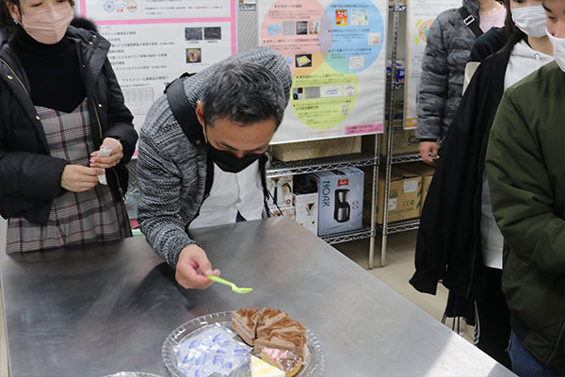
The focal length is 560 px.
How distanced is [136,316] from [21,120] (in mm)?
826

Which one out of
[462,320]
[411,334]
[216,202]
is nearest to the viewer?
[411,334]

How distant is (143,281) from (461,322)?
82.9 inches

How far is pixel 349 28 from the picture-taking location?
10.7ft

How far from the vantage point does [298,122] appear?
3.25 m

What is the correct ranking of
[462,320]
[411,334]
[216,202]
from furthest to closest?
[462,320]
[216,202]
[411,334]

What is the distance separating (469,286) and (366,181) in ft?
6.08

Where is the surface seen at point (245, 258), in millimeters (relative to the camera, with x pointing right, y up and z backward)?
(-108, -204, -1624)

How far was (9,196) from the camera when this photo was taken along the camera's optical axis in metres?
1.77

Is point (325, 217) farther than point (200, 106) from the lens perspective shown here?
Yes

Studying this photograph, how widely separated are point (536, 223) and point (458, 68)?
1.76m

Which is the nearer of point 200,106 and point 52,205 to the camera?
point 200,106

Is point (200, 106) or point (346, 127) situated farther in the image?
point (346, 127)

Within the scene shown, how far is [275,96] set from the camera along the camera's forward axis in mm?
1268

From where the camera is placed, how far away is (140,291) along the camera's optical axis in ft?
4.72

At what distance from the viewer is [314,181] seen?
354 centimetres

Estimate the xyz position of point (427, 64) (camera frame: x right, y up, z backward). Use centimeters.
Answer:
(78, 67, -300)

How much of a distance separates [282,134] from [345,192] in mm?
626

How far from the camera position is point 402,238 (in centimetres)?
424

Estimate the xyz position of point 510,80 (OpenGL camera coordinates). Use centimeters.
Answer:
(76, 36, -187)

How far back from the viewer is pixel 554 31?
1.34m

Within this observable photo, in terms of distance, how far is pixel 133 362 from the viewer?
1.15m

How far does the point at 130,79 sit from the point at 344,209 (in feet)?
5.12
